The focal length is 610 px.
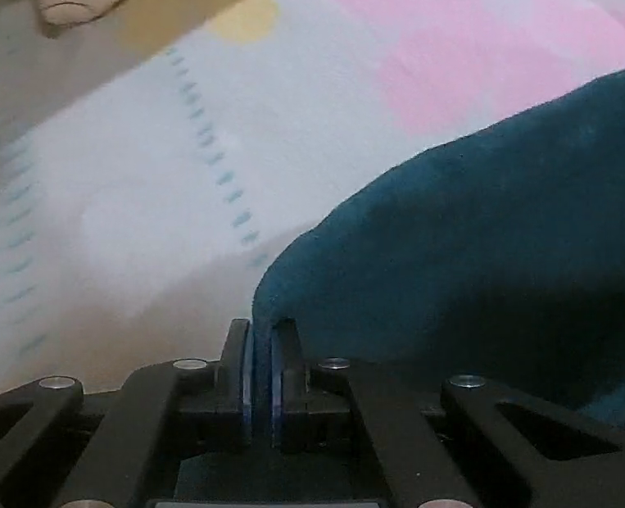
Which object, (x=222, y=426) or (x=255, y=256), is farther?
(x=255, y=256)

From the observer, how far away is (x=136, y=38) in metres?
0.525

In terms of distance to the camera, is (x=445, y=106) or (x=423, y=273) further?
(x=445, y=106)

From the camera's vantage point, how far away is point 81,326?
37.1 cm

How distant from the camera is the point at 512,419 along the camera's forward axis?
0.092 m

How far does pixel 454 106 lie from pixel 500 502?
0.330 meters

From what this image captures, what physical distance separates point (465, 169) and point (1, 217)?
1.354ft

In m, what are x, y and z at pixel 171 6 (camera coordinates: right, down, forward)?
(-0.131, -0.234, 0.535)

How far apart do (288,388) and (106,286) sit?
0.305 m

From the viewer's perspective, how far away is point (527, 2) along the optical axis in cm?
40.3

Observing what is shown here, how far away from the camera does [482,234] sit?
16.5 centimetres

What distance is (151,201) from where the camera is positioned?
1.346 feet

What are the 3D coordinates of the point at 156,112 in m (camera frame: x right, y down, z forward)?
(-0.122, -0.110, 0.459)

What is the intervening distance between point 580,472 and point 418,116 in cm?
33.2

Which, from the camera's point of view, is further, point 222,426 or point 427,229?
point 427,229

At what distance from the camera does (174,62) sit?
19.08 inches

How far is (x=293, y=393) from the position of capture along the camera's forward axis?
0.346 ft

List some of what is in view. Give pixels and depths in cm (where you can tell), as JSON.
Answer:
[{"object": "pastel blanket", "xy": [123, 158], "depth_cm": 44.3}, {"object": "teal pants", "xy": [581, 224]}]
